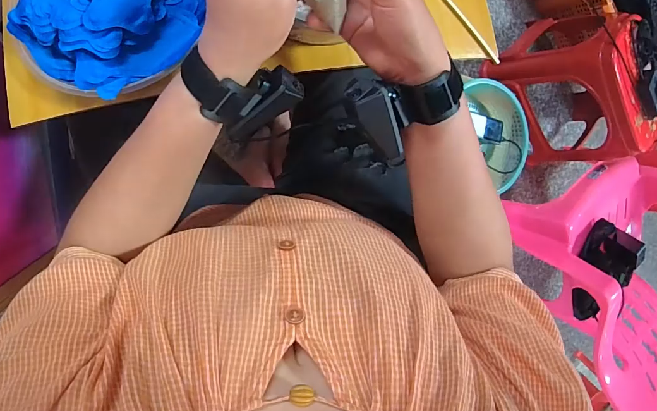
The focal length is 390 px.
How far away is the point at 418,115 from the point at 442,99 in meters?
0.024

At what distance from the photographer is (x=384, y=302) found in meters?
0.260

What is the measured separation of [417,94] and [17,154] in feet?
1.780

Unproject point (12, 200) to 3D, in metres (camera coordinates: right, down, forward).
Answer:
(-0.443, -0.001, 0.417)

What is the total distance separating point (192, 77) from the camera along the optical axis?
0.823ft

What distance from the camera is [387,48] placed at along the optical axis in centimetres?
27.4

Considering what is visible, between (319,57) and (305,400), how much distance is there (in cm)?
32.4

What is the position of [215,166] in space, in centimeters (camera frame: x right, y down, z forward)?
(-15.7, -5.4, 52.1)

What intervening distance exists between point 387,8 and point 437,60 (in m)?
0.055

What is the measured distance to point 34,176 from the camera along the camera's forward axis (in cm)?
48.7

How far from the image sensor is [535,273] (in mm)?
1106

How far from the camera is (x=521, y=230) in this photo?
0.824 metres

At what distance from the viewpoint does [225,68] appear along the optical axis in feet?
0.804

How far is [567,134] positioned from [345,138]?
38.61 inches

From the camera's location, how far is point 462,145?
1.011 ft

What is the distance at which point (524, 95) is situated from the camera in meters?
0.852

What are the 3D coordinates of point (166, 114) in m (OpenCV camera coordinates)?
(-0.116, -0.066, 0.257)

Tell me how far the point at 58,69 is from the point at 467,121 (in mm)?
383
